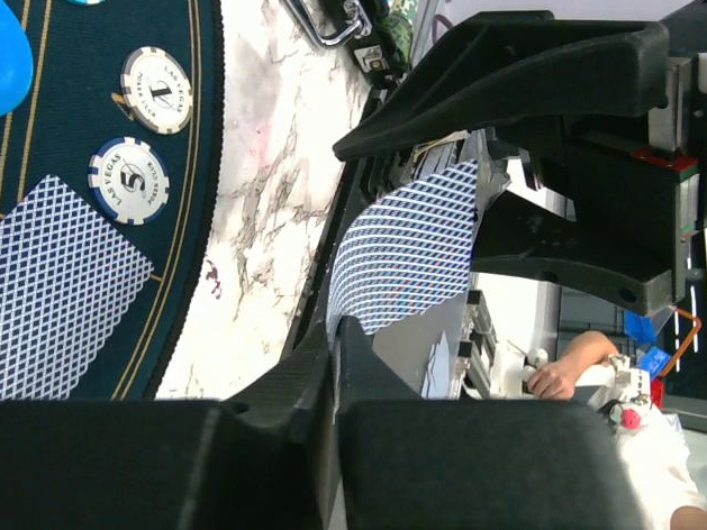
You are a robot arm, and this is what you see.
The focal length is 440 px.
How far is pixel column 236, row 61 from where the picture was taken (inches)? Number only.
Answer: 10.8
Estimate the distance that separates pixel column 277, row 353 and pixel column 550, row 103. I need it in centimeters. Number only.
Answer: 25.0
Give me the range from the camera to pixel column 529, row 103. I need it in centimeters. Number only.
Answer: 14.4
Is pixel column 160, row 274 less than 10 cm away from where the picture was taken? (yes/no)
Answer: No.
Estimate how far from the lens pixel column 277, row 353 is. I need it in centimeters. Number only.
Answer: 32.6
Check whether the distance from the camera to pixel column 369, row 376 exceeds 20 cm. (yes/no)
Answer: No.
